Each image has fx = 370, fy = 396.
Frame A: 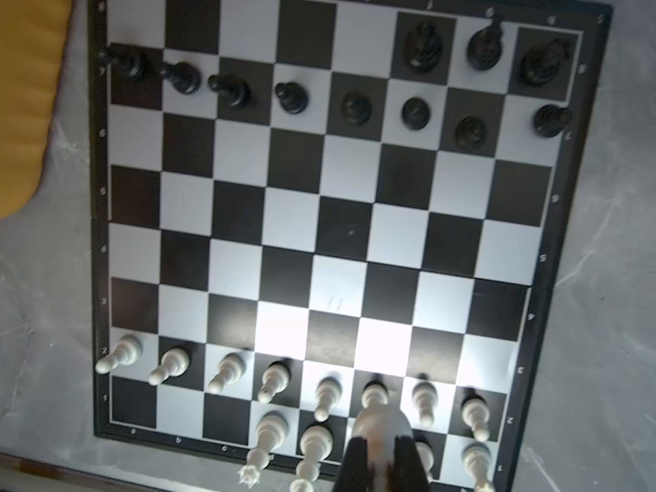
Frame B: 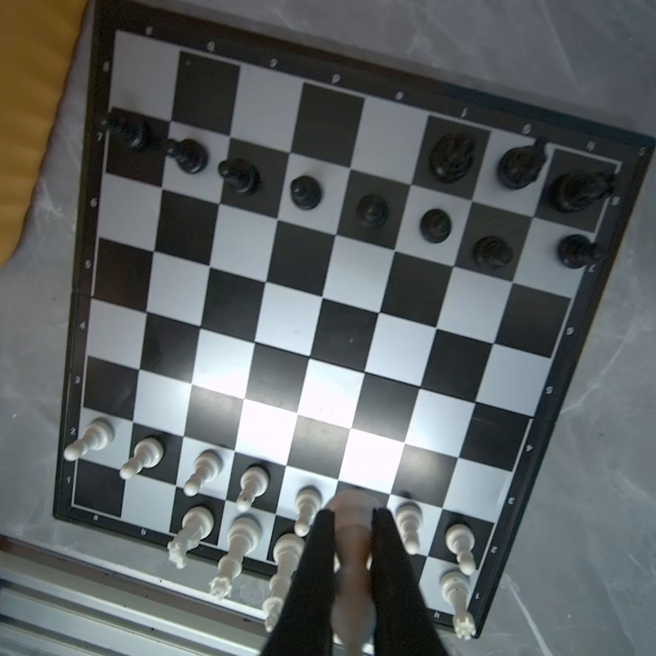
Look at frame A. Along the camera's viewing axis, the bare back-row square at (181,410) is twenty-four centimetres out.
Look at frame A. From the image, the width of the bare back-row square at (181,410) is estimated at three centimetres.
